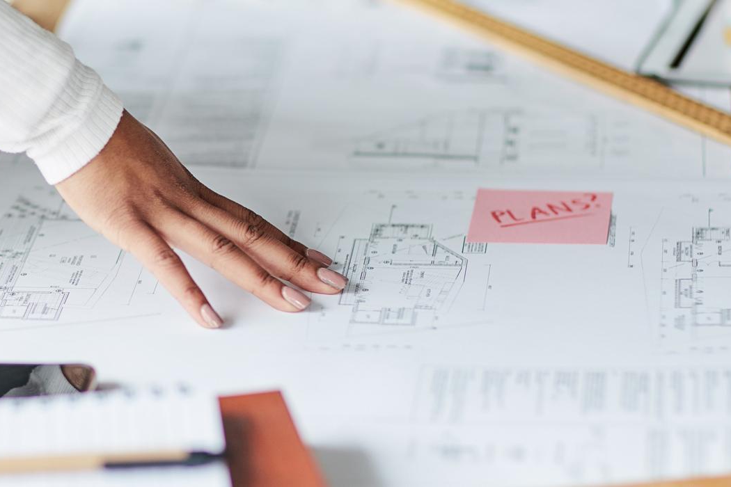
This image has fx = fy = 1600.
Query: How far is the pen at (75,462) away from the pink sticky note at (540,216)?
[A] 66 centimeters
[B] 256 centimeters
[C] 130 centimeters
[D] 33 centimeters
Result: D
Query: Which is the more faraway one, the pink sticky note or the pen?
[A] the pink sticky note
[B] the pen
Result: A
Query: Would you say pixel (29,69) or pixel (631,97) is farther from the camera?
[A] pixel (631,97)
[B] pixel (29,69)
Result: A
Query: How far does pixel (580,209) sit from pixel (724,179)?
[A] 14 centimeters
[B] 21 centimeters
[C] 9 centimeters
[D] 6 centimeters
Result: C
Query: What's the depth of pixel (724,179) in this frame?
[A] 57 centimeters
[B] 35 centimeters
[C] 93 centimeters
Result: C
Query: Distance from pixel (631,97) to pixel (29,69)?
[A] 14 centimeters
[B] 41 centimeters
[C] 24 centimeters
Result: B
